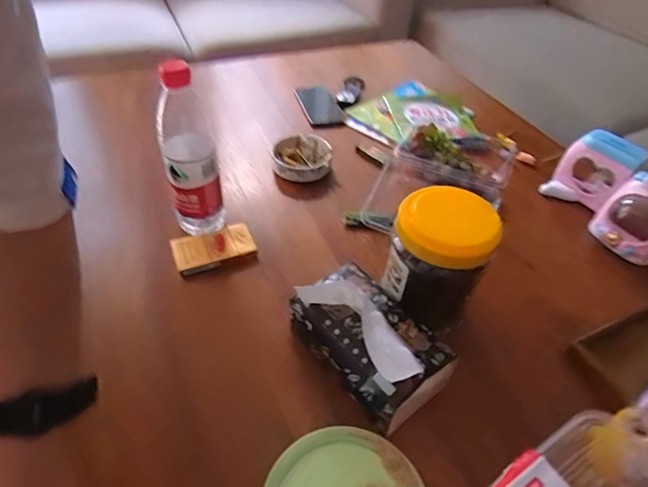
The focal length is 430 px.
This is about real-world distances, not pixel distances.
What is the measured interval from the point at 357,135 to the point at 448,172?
20.5cm

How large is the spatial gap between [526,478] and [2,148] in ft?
1.285

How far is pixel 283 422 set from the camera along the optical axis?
0.419m

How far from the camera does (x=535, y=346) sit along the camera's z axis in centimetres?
47.5

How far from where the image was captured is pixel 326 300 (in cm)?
43.0

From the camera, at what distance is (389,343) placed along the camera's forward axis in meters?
0.398

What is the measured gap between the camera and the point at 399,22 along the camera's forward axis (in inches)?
51.81

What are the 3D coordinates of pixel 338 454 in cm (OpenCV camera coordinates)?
(1.3, 19.0, 39.2)

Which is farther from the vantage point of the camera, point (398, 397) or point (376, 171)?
point (376, 171)

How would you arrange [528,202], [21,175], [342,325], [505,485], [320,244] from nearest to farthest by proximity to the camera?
[21,175] < [505,485] < [342,325] < [320,244] < [528,202]

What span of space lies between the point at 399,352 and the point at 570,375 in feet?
0.648

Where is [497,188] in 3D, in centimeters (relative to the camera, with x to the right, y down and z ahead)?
(23.9, -7.5, 59.7)

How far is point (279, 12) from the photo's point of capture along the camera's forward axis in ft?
4.995

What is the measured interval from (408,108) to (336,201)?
283 mm

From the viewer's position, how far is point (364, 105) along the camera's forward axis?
31.98 inches

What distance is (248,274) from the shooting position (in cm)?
53.4

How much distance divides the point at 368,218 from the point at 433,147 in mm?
176

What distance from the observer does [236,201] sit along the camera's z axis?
63.1 cm

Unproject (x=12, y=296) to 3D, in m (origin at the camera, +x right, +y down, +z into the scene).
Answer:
(-0.194, 0.033, 0.271)

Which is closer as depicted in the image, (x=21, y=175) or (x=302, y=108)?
(x=21, y=175)

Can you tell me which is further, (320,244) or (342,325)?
(320,244)

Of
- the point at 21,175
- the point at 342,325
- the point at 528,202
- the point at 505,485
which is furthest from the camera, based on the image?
the point at 528,202

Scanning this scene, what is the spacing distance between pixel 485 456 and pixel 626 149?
43.0 cm
